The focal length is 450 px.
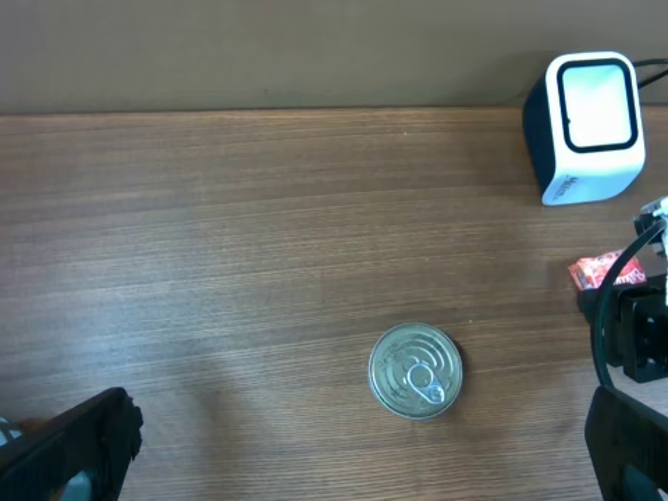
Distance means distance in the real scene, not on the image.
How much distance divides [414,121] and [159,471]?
15.67 inches

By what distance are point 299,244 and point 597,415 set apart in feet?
1.157

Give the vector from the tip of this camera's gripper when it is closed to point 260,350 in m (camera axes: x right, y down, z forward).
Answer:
(-0.068, 0.052, 0.299)

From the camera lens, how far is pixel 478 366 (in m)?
0.388

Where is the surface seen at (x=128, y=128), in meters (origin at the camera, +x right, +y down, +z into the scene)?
(-0.208, -0.124, 0.471)

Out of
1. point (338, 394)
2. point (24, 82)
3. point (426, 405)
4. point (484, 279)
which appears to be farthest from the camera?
point (24, 82)

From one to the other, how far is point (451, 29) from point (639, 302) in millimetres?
279

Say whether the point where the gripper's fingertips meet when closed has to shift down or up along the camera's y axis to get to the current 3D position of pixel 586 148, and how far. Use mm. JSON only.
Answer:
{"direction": "up", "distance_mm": 125}

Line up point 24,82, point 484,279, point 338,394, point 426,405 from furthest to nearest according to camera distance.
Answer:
point 24,82
point 484,279
point 338,394
point 426,405

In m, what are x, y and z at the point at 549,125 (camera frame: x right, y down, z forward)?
(0.197, -0.114, 0.399)

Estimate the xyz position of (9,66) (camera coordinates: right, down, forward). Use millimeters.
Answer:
(-294, -167, 426)

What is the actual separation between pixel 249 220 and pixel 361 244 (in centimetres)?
10.8

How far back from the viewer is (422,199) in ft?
1.452

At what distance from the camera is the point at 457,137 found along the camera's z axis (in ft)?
1.532

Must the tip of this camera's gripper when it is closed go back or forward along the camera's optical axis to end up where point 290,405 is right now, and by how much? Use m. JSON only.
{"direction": "forward", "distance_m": 0.284}

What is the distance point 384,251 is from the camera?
42.5cm

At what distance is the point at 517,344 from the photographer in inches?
15.52

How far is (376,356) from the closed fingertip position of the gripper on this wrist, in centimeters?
27.3

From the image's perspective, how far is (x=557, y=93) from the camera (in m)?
0.389

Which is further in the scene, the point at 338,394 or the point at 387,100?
the point at 387,100

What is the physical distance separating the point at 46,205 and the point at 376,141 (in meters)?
0.324

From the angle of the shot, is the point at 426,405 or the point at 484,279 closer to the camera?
the point at 426,405

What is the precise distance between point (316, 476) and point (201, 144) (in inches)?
12.96

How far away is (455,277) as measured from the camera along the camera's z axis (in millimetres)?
415

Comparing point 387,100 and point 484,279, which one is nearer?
point 484,279

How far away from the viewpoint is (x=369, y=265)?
420 millimetres

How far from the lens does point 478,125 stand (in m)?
0.472
